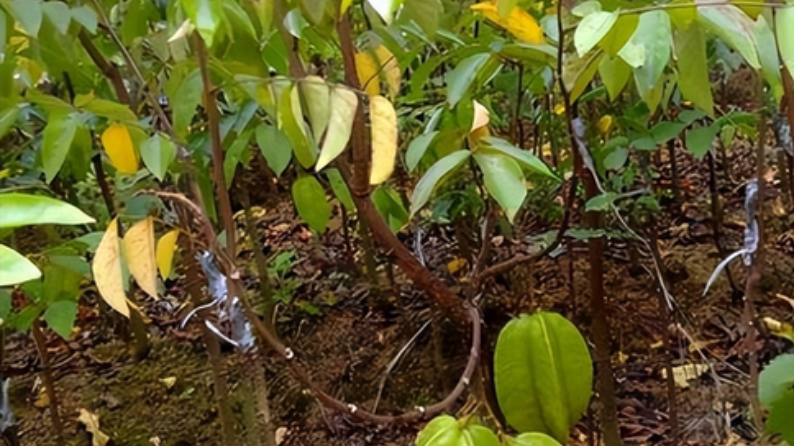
**What distance separates the spot at column 653, row 53 from the camera (centimetres)? Return JSON.**
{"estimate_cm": 76.4}

**What distance separates the yellow leaf near column 110, row 271 from the camera (centimetres)? Return JSON.**
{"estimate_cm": 87.1}

**What distance separates the spot at column 689, row 64 from the camera (centimetres)? Return JSON.**
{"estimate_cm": 82.0}

**What distance separates the spot at column 776, row 381 from the camera (centimetres)? Return JSON.**
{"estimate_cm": 110.4}

